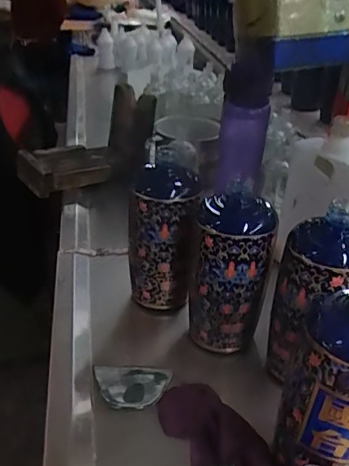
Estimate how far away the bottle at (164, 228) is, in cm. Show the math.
Endpoints: (168, 162), (149, 309)
True size ~ 17.4 cm
Size in pixels = sqrt((168 - 149)**2 + (309 - 162)**2) = 148 px
Focal length ~ 470 px
Depth = focal length * true size / size in pixels = 470 * 17.4 / 148 = 55.3 cm
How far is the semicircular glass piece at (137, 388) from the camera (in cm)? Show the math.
Endpoints: (93, 374), (172, 375)
True size ~ 8.0 cm
Size in pixels = sqrt((172 - 93)**2 + (375 - 374)**2) = 79 px
Depth = focal length * true size / size in pixels = 470 * 8.0 / 79 = 47.6 cm
